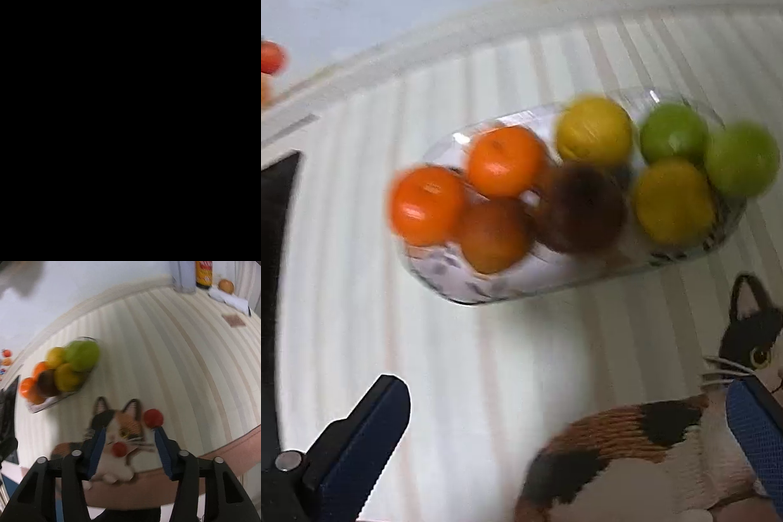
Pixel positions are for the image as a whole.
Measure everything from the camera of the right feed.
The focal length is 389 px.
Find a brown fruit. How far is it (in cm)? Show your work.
Position in the image: (583, 208)
Edges: (577, 256), (582, 162)
Size in pixels = sqrt((582 - 577)^2 + (256 - 162)^2) = 94 px
Physical size ≈ 5.9 cm
Distance from the camera = focal length * physical size / size in pixels = 389 * 5.9 / 94 = 24.4 cm
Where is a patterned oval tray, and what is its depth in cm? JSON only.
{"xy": [501, 288], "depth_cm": 27.5}
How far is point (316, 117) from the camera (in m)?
0.409
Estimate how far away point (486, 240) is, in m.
0.249
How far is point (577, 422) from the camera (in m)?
0.251
